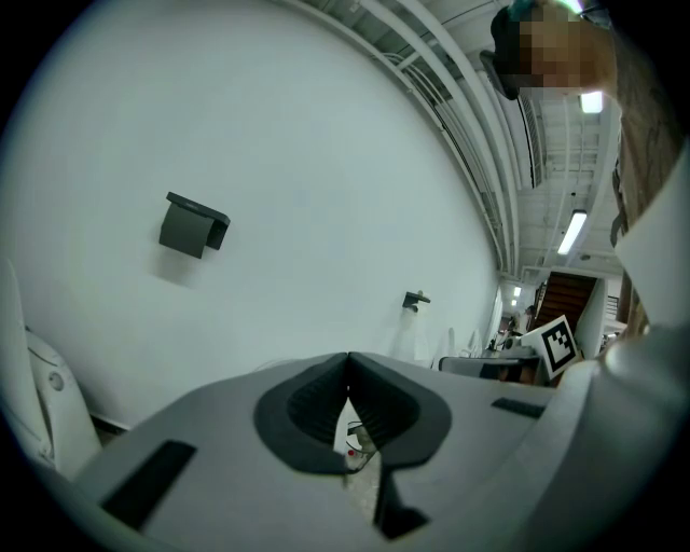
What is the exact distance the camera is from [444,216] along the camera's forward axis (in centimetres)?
117.9

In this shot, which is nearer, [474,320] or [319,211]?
[319,211]

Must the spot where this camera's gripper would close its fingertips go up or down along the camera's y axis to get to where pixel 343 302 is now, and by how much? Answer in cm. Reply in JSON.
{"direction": "down", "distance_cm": 6.9}

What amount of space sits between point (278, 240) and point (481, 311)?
3.488m

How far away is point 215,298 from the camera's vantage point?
17.03 inches

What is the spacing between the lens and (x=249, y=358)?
0.506 m

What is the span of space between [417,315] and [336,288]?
1.713ft

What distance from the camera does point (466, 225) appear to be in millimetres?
1520

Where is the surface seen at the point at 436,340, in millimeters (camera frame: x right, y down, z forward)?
(853, 615, 1351)

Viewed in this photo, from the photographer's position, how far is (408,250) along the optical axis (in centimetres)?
92.7

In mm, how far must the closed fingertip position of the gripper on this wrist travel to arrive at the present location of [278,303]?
509

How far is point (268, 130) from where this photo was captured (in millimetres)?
439

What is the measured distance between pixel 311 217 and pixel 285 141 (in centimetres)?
30.8

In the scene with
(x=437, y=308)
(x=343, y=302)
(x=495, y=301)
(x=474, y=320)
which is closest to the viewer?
(x=343, y=302)

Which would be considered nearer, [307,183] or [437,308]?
[307,183]

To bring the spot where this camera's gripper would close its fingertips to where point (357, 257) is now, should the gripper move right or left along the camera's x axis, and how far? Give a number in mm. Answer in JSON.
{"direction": "right", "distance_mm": 47}

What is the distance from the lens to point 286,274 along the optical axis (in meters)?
0.557

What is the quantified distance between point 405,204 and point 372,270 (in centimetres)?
46.1

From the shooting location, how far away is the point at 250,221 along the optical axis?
470mm

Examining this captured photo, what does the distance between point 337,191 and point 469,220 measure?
5.898 feet

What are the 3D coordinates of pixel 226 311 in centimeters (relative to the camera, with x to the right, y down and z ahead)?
(-38.5, 11.8, 45.6)

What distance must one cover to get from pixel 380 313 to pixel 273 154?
0.859 meters

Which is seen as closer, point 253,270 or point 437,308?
point 253,270

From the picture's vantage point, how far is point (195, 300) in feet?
1.305

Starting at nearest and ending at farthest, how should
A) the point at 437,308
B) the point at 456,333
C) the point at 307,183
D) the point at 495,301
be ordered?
the point at 307,183 < the point at 437,308 < the point at 456,333 < the point at 495,301

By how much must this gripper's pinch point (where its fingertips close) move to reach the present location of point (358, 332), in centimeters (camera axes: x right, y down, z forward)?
(5.8, 23.4, 67.0)

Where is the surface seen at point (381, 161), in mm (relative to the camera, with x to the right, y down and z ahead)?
(188, -595, 739)
